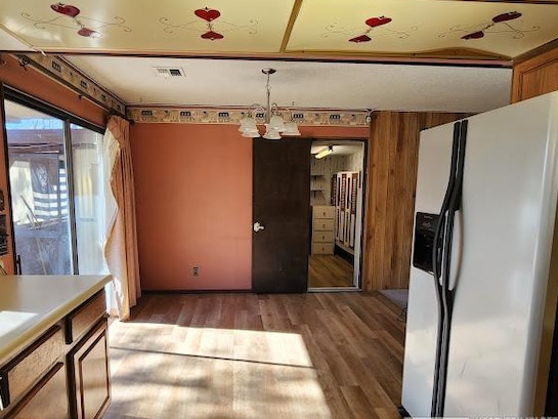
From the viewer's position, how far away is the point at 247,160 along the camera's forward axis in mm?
4347

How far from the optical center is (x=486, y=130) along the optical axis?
59.2 inches

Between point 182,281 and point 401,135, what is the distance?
11.5ft

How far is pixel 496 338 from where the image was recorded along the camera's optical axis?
141cm

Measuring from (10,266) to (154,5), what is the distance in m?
1.75

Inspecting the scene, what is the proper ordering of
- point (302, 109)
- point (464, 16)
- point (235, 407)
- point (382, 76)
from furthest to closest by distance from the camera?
point (302, 109)
point (382, 76)
point (235, 407)
point (464, 16)

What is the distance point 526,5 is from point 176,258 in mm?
3997

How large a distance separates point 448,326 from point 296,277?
2878mm

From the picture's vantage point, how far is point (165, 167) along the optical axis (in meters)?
4.20

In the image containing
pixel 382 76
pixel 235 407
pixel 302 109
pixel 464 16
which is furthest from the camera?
pixel 302 109

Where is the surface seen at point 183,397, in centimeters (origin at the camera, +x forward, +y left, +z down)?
(220, 66, 130)

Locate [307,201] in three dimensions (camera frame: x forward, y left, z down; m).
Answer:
(4.45, -0.37, -0.10)

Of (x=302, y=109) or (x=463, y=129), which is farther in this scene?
(x=302, y=109)

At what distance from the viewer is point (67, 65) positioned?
8.41 feet

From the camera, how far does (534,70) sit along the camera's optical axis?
6.12 ft

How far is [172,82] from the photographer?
3.11 m

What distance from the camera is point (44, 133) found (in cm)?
258

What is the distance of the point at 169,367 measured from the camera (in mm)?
2560

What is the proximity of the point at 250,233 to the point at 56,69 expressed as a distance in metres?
2.72

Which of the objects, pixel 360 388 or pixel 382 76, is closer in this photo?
pixel 360 388

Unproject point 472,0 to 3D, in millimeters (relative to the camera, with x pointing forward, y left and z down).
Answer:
(1364, -749, -810)

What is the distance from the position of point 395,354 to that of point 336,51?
97.8 inches

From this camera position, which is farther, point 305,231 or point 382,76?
point 305,231
